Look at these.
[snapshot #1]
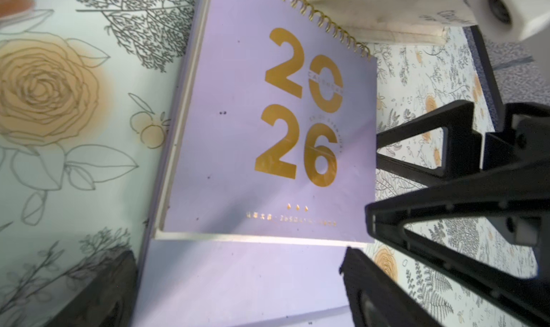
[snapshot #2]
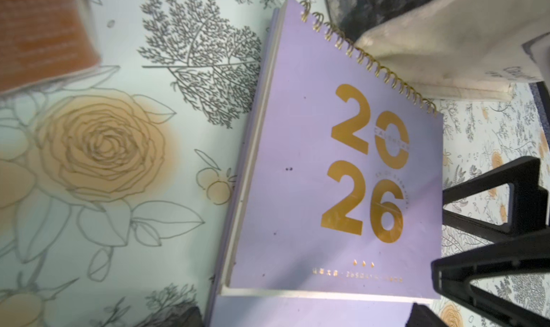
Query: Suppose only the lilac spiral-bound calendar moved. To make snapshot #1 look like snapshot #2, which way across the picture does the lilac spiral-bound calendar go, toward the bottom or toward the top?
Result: toward the bottom
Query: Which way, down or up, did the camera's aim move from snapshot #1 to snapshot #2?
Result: up
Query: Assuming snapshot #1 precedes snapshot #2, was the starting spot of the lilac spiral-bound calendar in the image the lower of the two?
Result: no
